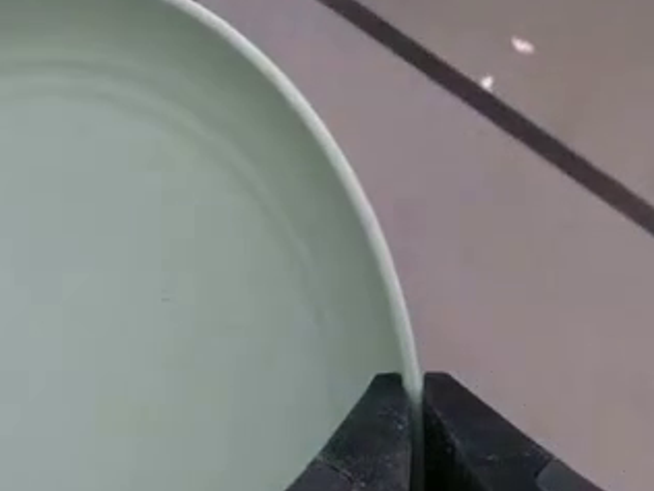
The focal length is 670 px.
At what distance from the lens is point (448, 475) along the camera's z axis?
0.268 feet

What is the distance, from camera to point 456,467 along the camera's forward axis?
0.254 feet

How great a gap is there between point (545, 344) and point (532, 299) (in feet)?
0.348

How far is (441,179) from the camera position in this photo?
157.6 centimetres

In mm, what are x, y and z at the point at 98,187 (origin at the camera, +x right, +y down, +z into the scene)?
(-53, -13, 158)

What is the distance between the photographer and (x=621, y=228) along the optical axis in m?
1.554

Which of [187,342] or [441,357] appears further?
[441,357]

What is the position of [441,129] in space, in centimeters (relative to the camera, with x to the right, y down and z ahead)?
(28.2, -28.0, 164.7)

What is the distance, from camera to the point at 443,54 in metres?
1.767

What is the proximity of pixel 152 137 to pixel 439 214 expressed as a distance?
1.408 meters

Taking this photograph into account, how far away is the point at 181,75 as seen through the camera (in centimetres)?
15.0

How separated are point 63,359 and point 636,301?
1.510m

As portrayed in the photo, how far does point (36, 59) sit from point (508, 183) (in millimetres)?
1514

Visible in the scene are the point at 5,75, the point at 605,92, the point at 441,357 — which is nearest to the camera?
the point at 5,75

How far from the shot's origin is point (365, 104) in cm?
166.6

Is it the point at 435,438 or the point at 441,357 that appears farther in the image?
the point at 441,357

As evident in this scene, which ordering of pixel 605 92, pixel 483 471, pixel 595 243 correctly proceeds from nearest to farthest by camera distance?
pixel 483 471
pixel 595 243
pixel 605 92

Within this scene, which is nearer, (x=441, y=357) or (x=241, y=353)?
(x=241, y=353)

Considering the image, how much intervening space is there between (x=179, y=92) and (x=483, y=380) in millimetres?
1284

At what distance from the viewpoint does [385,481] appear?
0.222ft

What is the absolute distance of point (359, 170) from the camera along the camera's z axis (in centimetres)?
156.8

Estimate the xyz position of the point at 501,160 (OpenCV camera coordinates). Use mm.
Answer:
(423, -203, 1618)

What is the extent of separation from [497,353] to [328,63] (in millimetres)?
838
